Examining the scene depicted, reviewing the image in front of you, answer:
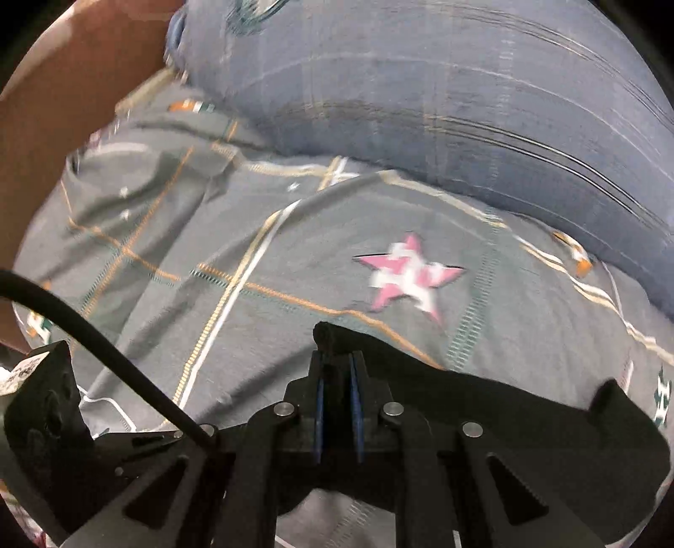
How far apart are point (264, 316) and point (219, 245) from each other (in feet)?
0.39

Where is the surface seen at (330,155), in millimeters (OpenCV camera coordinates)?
(-4, -201, 347)

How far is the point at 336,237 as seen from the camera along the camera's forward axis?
266 millimetres

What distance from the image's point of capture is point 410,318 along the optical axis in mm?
209

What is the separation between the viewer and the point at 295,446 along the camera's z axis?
6.4 centimetres

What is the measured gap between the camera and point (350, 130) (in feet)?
0.98

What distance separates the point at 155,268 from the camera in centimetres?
29.0

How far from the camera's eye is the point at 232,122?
33.3 centimetres

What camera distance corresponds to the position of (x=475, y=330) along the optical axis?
0.653 feet

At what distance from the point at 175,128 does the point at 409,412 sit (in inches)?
17.89

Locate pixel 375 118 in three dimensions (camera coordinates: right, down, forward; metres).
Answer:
(0.055, -0.219, 0.272)

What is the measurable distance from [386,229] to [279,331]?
0.493 feet

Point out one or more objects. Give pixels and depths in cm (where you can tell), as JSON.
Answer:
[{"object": "black cable", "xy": [105, 350]}, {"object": "pink star", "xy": [409, 278], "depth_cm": 22.8}, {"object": "black pants", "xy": [485, 401]}]

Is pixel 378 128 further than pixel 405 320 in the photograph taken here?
Yes

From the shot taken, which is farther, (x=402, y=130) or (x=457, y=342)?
(x=402, y=130)

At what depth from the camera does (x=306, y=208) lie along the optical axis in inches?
10.95

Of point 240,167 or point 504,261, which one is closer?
point 504,261

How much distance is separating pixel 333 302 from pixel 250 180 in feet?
0.79
